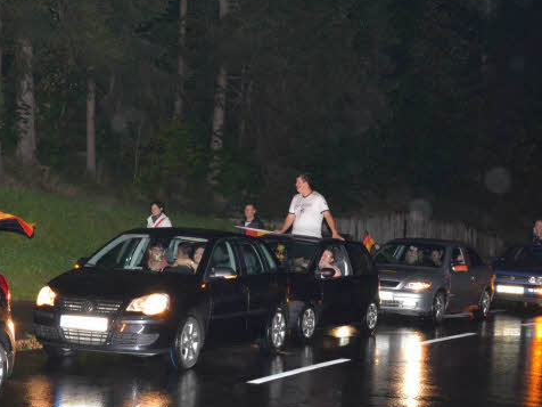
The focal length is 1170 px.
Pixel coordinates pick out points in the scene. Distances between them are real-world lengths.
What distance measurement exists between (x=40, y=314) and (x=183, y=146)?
2749 cm

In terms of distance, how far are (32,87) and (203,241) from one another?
21660mm

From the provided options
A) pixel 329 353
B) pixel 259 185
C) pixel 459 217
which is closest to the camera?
pixel 329 353

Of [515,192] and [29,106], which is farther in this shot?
[515,192]

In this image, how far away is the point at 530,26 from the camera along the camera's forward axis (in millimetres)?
77031

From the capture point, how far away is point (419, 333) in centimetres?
1837

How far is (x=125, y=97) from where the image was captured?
135 feet

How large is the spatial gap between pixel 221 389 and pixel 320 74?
37543 millimetres

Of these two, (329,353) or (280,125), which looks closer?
(329,353)

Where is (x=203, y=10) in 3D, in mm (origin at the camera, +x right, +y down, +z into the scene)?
(-2753, -7778, 47610)

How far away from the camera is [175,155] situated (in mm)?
39517

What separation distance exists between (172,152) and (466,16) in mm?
38763

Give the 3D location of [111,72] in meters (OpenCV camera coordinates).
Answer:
(-5.20, -4.24, 37.96)

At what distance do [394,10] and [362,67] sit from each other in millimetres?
15344

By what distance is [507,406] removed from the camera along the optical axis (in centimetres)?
1091

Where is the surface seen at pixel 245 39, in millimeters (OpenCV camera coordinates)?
(-957, -6056, 43512)

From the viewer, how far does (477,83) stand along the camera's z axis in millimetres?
69893

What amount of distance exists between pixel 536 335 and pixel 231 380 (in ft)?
26.9

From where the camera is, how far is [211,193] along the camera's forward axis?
141 feet

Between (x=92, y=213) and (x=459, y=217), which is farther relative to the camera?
(x=459, y=217)

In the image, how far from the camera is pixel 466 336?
18.0m

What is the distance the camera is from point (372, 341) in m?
16.7

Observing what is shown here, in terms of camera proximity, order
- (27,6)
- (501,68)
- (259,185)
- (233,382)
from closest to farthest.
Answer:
(233,382) → (27,6) → (259,185) → (501,68)
